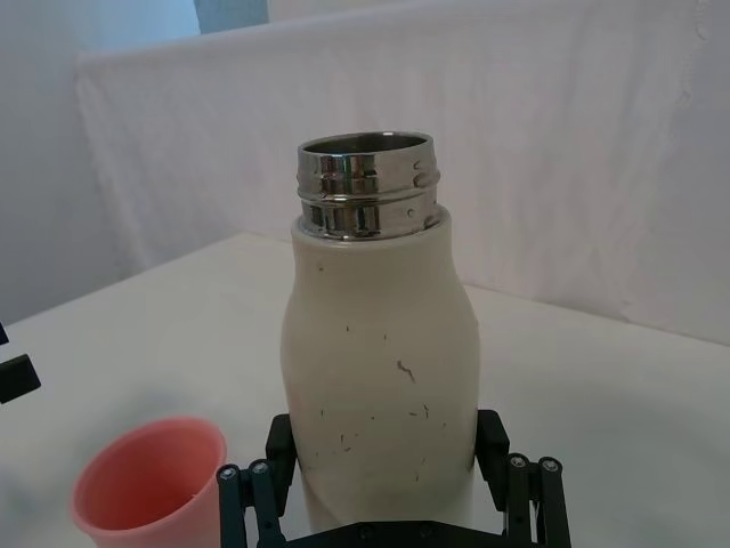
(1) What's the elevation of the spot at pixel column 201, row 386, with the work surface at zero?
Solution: It's 0.000 meters up.
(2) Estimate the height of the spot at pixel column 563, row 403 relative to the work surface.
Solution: Its height is 0.000 meters.
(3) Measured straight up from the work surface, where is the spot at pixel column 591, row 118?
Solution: It's 0.187 meters up.
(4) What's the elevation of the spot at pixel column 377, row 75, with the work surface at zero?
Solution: Its height is 0.230 meters.
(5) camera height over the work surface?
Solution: It's 0.242 meters up.
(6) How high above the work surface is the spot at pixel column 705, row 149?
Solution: It's 0.164 meters up.
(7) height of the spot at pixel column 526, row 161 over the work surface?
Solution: Its height is 0.148 meters.
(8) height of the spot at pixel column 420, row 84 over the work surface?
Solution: Its height is 0.219 meters.
